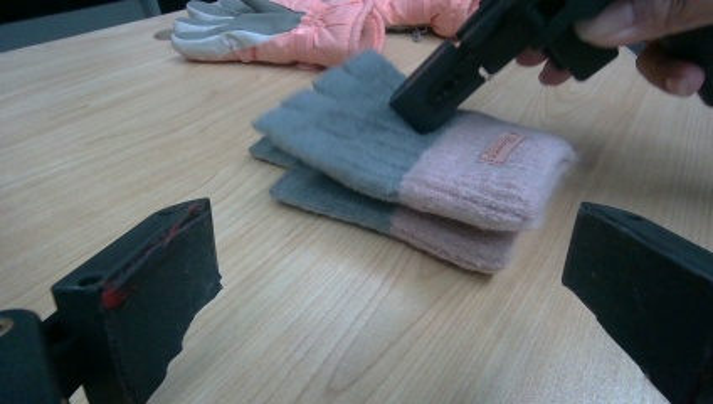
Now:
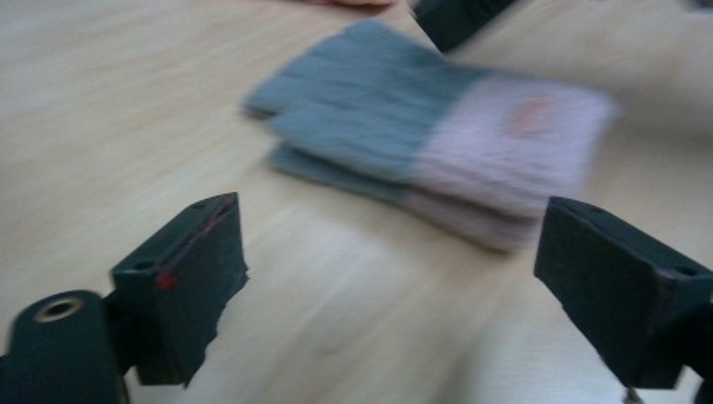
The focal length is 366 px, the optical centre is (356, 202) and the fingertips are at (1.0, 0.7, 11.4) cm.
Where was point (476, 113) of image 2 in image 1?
[455, 145]
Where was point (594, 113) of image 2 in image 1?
[554, 151]
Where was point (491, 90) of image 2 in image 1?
[468, 128]
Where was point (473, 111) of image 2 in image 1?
[452, 143]
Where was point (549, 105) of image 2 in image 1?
[515, 141]
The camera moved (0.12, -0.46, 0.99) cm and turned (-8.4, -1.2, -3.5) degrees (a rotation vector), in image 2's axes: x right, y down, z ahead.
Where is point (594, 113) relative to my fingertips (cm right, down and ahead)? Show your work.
In image 1: (554, 151)
Lens distortion: small, but there's too little parallax to triangulate reliably
Depth ≈ 14.7 cm
Right of the camera = (x − centre x) × depth / focal length = (594 − 356) × 14.7 / 366 = 9.6 cm
Down from the camera = (y − centre y) × depth / focal length = (113 − 202) × 14.7 / 366 = -3.6 cm
Offset = (right, down, depth) − fingertips = (9.6, -3.6, 14.7) − (1.0, 0.7, 11.4) = (8.6, -4.3, 3.3) cm
Would the fingertips close on that exact spot? no
